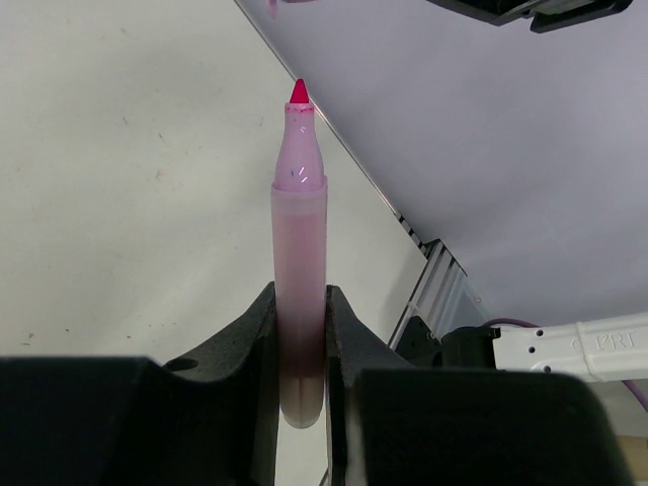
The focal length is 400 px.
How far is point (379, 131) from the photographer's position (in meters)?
0.65

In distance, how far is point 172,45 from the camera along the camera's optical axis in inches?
18.59

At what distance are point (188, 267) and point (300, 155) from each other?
317mm

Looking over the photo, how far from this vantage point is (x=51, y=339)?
0.29m

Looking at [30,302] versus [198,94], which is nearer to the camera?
[30,302]

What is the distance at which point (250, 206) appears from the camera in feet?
1.52

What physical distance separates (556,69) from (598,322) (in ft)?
1.07

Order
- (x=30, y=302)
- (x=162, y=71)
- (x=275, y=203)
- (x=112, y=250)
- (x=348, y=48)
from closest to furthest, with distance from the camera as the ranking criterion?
(x=275, y=203)
(x=30, y=302)
(x=112, y=250)
(x=162, y=71)
(x=348, y=48)

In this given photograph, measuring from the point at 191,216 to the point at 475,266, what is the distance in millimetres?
518

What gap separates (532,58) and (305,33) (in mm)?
331

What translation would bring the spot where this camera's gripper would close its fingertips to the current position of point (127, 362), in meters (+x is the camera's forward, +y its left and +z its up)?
(-0.115, 0.011, 0.007)

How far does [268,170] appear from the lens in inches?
19.81

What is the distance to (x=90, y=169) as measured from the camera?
14.00 inches

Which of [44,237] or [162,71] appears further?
[162,71]

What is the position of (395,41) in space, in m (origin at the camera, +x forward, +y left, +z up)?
(0.566, -0.105, 0.294)

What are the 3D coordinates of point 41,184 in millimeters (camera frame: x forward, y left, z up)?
(325, 233, 50)

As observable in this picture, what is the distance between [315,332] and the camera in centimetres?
9.7

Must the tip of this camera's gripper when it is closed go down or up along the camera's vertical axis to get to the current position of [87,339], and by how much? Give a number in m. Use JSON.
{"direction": "down", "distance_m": 0.056}

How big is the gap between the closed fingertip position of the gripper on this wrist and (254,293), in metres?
0.29

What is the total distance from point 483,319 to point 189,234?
1.839 ft

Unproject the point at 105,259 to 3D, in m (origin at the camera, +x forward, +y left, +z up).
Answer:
(0.338, 0.186, -0.012)

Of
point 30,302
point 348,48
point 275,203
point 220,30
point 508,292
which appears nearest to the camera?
point 275,203

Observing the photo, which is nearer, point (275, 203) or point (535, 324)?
point (275, 203)

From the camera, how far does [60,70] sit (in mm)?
369

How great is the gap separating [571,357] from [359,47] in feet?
1.62

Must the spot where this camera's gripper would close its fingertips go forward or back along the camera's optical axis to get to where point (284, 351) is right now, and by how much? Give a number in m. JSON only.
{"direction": "back", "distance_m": 0.065}

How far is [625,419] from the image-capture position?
849mm
